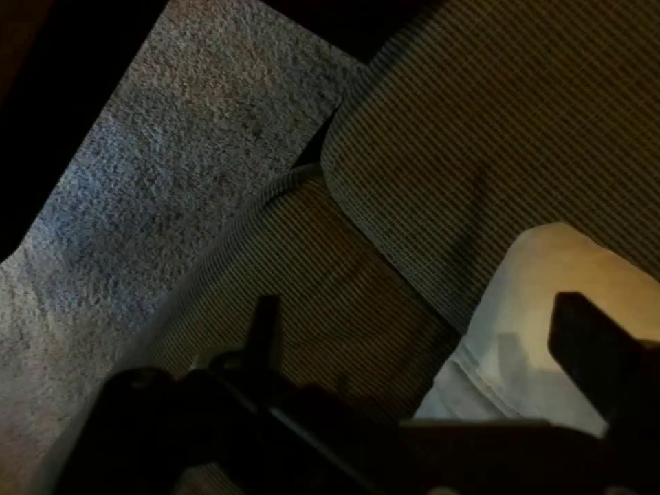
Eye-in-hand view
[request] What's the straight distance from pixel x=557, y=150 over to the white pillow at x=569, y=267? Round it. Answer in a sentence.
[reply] Between pixel x=557, y=150 and the white pillow at x=569, y=267, the distance is 16 cm.
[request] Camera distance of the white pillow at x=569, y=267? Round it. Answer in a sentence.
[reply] The range from the camera to the white pillow at x=569, y=267 is 25 cm.
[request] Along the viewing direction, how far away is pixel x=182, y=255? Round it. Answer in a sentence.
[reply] From where the picture was taken, pixel x=182, y=255 is about 106 cm away.
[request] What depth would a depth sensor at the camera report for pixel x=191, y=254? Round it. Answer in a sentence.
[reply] The camera depth at pixel x=191, y=254 is 106 cm.
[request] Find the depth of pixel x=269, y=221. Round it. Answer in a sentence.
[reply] Pixel x=269, y=221 sits 48 cm from the camera.
